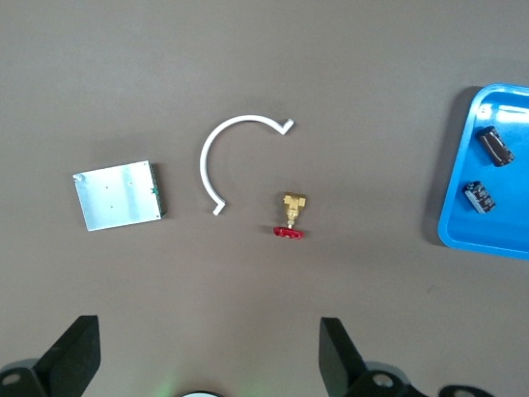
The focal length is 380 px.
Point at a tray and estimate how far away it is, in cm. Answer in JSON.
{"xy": [505, 231], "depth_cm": 63.1}
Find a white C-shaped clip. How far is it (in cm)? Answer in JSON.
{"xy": [282, 128], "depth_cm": 59.5}
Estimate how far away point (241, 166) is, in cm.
63.3
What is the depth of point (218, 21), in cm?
58.9
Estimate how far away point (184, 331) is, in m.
0.700
